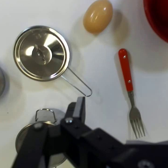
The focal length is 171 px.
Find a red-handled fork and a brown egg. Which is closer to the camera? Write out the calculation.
Red-handled fork: pixel (126, 72), depth ≈ 33.4 cm
Brown egg: pixel (98, 16), depth ≈ 27.9 cm
Comparison: 27.9 < 33.4
Answer: brown egg
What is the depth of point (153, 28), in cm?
27.0
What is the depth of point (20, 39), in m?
0.299
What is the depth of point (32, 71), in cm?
31.3
